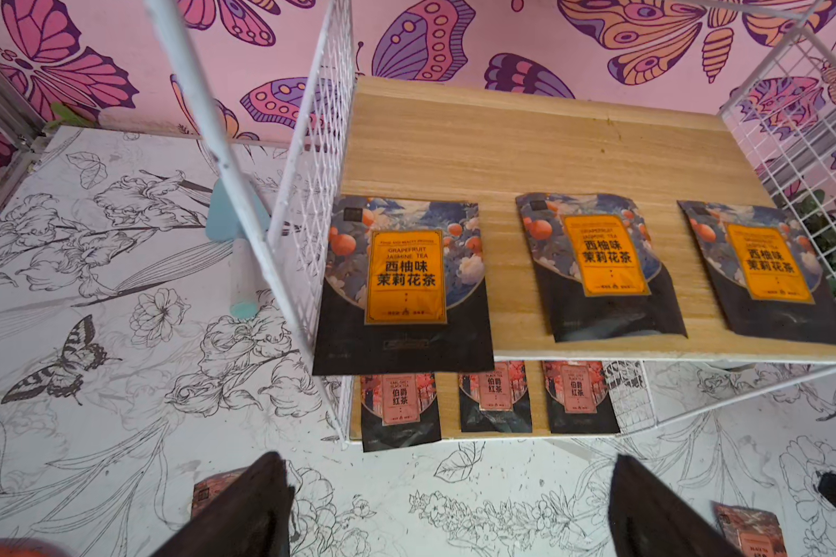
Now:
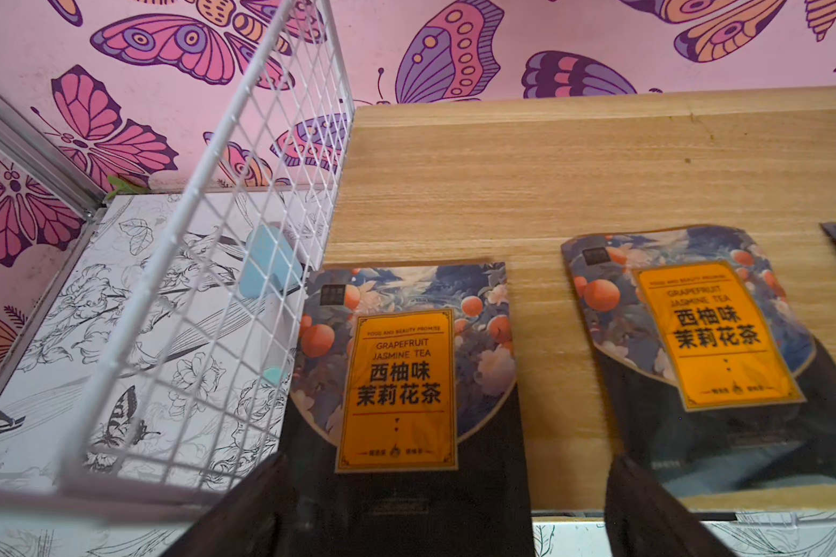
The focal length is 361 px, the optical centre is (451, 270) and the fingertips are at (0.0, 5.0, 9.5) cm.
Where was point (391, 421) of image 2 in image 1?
[402, 295]
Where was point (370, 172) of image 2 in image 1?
[372, 130]
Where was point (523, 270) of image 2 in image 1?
[489, 211]
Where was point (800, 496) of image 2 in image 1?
[642, 344]
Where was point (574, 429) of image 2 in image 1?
[519, 308]
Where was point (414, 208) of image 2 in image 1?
[409, 161]
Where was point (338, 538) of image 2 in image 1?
[368, 362]
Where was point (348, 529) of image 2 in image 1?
[375, 357]
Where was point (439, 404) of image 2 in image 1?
[434, 286]
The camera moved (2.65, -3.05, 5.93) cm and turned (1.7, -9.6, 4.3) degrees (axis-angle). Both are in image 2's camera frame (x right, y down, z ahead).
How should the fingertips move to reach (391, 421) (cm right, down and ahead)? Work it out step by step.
Same point in image 1: (402, 295)
Lens distortion: small
With the camera's turn undone = (402, 295) rotated by (-1.7, 9.6, -4.3) degrees = (465, 307)
Shift in y = 307 - 421 = -114 px
Pixels from centre = 307 - 270 = 37 px
Depth = (focal length · move down - pixels from centre · move ahead) / shift = (361 · (-3.05) - 37 · 5.93) / (-114) = (-1101.05 - 219.41) / (-114) = -1320.46 / (-114) = 11.6 cm
Right of the camera ≈ -1.9 cm
Down from the camera ≈ 4.6 cm
From the fingertips = (right, down, depth) - fingertips = (-1.9, 4.6, 11.6) - (0.0, 5.0, 9.5) = (-1.9, -0.4, 2.1) cm
Between the fingers? no
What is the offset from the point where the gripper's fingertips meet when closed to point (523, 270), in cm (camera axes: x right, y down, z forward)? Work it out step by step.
Same point in image 1: (489, 211)
Lens distortion: small, but non-square pixels can throw off triangulation
Depth ≈ 15.4 cm
Right of the camera = (x - centre x) · depth / focal length = (523 - 451) · 15.4 / 361 = 3.1 cm
Down from the camera = (y - centre y) · depth / focal length = (270 - 270) · 15.4 / 361 = 0.0 cm
From the fingertips = (right, down, depth) - fingertips = (3.1, 0.0, 15.4) - (0.0, 5.0, 9.5) = (3.1, -5.0, 5.9) cm
Between the fingers? no
